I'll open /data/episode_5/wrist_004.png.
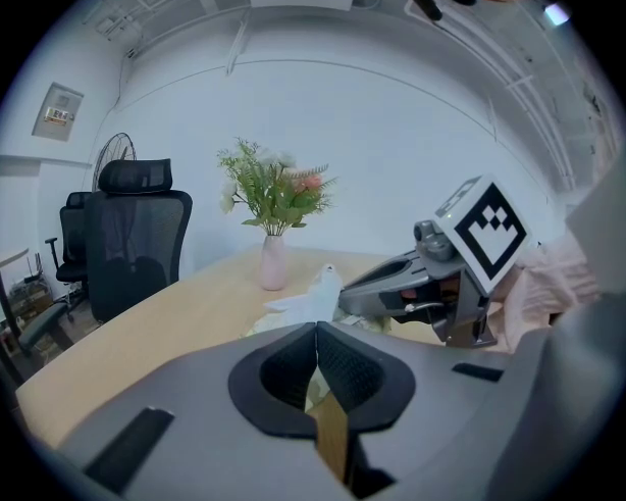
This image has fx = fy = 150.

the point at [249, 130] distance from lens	75.6 centimeters.
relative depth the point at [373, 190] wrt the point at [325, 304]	70.2 centimeters.
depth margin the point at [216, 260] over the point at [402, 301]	77.6 centimeters.
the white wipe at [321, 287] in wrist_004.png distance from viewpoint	15.6 centimeters.
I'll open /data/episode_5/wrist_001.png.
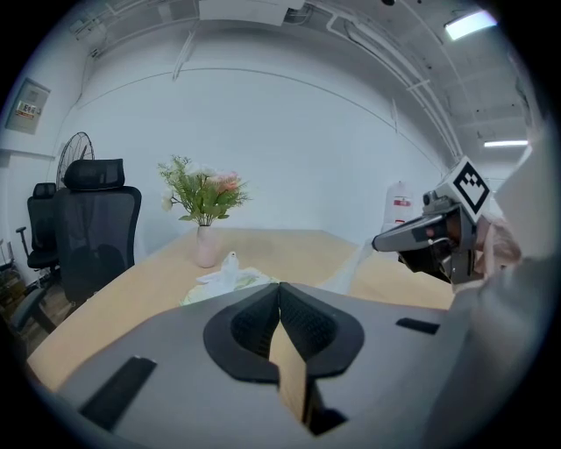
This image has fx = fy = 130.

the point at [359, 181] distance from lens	113.5 centimeters.
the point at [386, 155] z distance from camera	120.5 centimeters.
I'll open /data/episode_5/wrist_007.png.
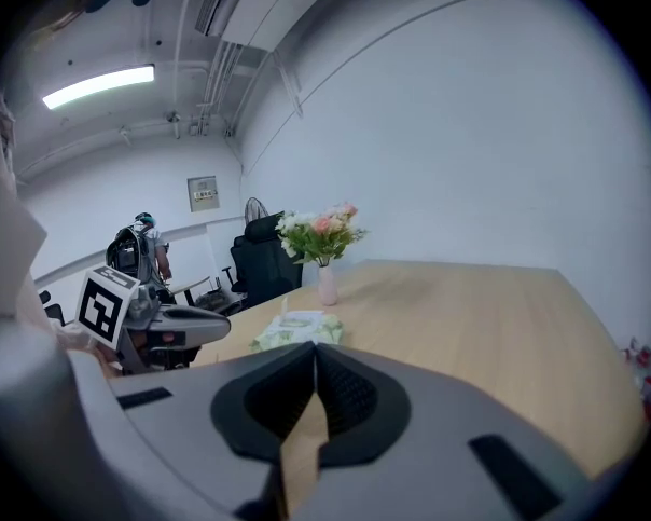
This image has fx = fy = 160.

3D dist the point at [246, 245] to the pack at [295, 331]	99.3 centimeters.
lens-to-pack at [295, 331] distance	28.0 centimeters.
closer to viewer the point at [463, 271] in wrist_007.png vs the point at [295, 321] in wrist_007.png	The point at [295, 321] in wrist_007.png.
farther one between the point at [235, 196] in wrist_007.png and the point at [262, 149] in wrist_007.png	The point at [235, 196] in wrist_007.png.
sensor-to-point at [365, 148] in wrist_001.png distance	111.4 centimeters.
